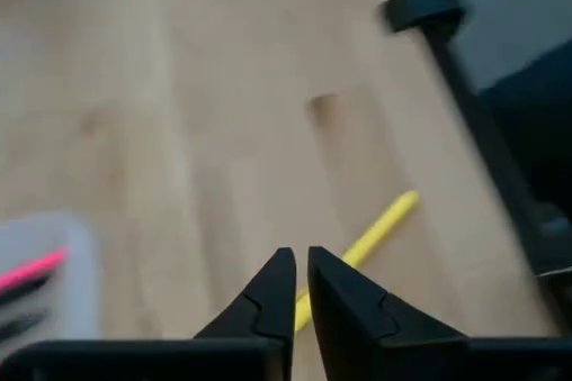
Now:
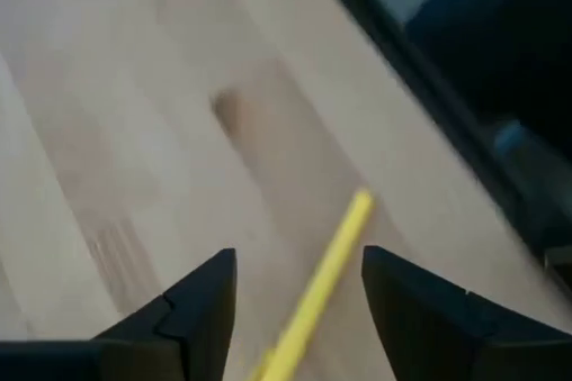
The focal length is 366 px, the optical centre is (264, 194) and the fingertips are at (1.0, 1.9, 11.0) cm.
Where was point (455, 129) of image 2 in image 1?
[497, 174]
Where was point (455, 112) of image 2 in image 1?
[501, 163]
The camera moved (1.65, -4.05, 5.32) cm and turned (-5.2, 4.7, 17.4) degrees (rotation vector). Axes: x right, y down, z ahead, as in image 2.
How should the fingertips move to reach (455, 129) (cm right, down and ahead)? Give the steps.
Same point in image 1: (497, 174)
Lens distortion: small
With the camera's turn undone = (497, 174) rotated by (5.2, -4.7, -17.4) degrees = (440, 80)
Disparity in y = 80 - 129 = -49 px
Pixels from centre = 80 - 194 = -114 px
Depth = (focal length · move down - pixels from centre · move ahead) / disparity = (366 · (-4.05) - (-114) · 5.32) / (-49) = (-1482.3 - (-606.48)) / (-49) = -875.82 / (-49) = 17.9 cm
Right of the camera = (x - centre x) · depth / focal length = (455 - 264) · 17.9 / 366 = 9.3 cm
Down from the camera = (y - centre y) · depth / focal length = (129 - 194) · 17.9 / 366 = -3.2 cm
From the fingertips = (right, down, depth) - fingertips = (9.3, -3.2, 17.9) - (1.0, 1.9, 11.0) = (8.3, -5.1, 6.9) cm
If I closed now, would that point be between the fingertips? no
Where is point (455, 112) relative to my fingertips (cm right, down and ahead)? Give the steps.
Same point in image 1: (501, 163)
Lens distortion: small
With the camera's turn undone = (501, 163) rotated by (5.2, -4.7, -17.4) degrees = (441, 68)
Disparity in y = 68 - 112 = -44 px
Pixels from centre = 68 - 194 = -126 px
Depth = (focal length · move down - pixels from centre · move ahead) / disparity = (366 · (-4.05) - (-126) · 5.32) / (-44) = (-1482.3 - (-670.32)) / (-44) = -811.98 / (-44) = 18.5 cm
Right of the camera = (x - centre x) · depth / focal length = (455 - 264) · 18.5 / 366 = 9.7 cm
Down from the camera = (y - centre y) · depth / focal length = (112 - 194) · 18.5 / 366 = -4.1 cm
From the fingertips = (right, down, depth) - fingertips = (9.7, -4.1, 18.5) - (1.0, 1.9, 11.0) = (8.7, -6.0, 7.5) cm
If I closed now, would that point be between the fingertips? no
